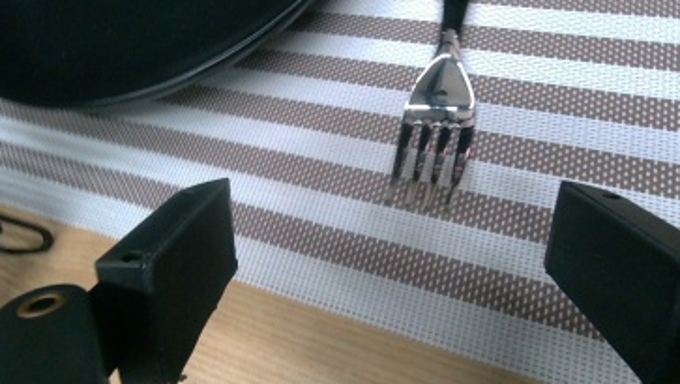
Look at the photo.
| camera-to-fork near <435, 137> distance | 134 millimetres. |
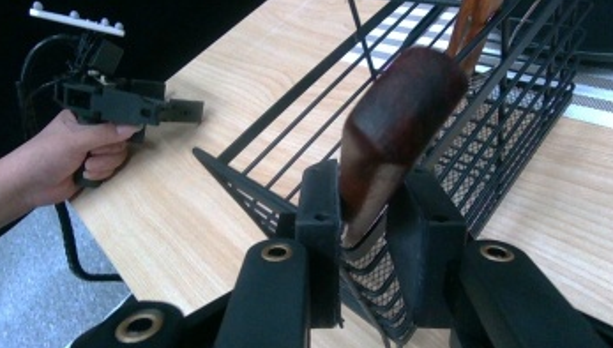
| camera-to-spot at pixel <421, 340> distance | 211 millimetres. |
